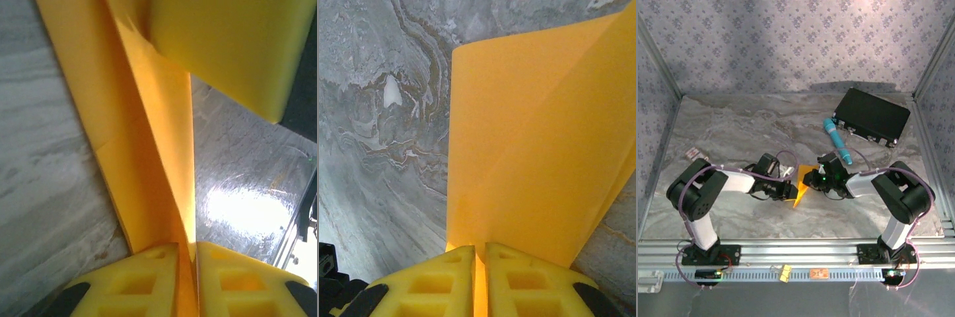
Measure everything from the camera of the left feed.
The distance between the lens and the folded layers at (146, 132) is 7.6 cm.
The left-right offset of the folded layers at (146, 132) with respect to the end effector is 1.2 cm to the left.
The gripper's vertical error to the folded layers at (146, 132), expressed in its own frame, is 4.6 cm up.
